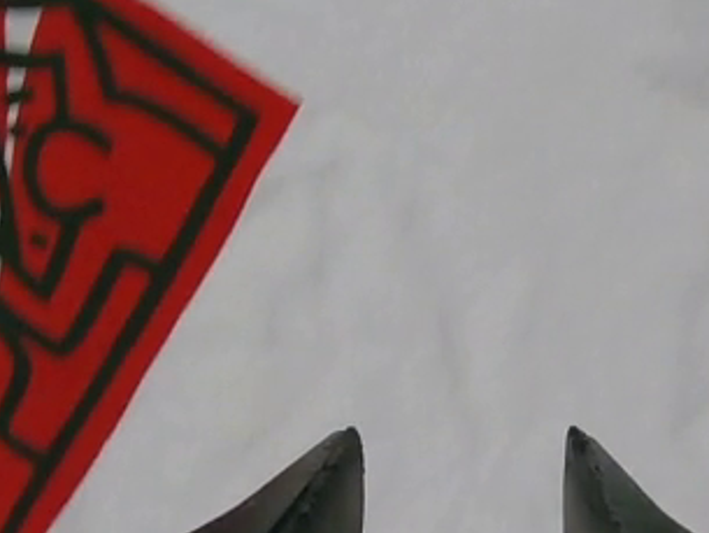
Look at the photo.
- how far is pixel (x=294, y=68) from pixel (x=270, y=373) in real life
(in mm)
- It's about 104 mm.
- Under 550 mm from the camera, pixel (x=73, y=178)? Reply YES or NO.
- YES
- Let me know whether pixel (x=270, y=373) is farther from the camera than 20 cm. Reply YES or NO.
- YES
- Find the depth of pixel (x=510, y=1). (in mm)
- I'd say 295 mm.
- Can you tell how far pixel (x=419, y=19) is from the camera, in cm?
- Around 30.6 cm.
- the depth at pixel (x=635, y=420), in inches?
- Maybe 11.0 in.
